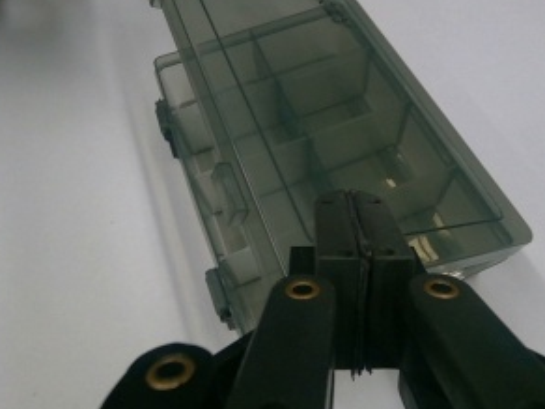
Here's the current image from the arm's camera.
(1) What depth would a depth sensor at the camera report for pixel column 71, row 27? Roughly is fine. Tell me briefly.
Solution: From the lens, pixel column 71, row 27 is about 348 mm away.
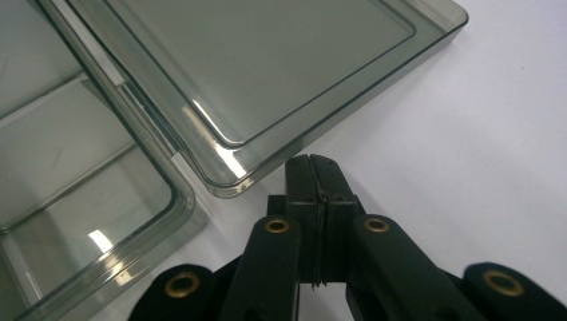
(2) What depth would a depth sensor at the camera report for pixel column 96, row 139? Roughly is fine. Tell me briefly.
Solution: From the lens, pixel column 96, row 139 is about 120 mm away.
